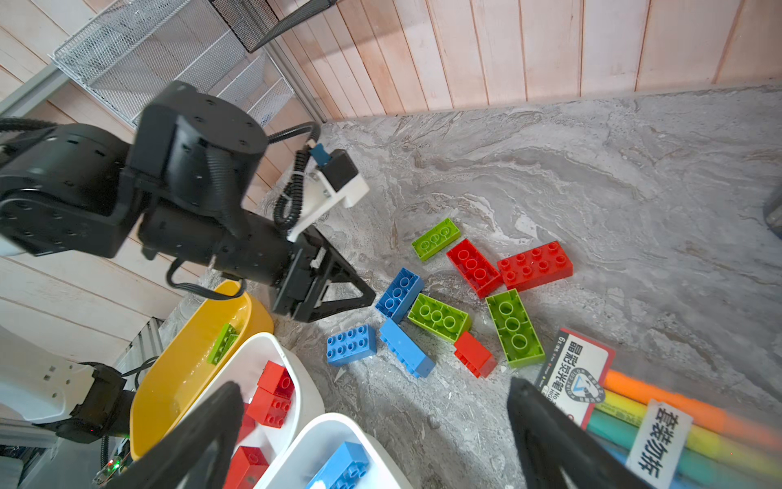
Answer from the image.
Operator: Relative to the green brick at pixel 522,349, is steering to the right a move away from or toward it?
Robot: toward
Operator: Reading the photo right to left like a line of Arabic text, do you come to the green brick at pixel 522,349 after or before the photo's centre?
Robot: before
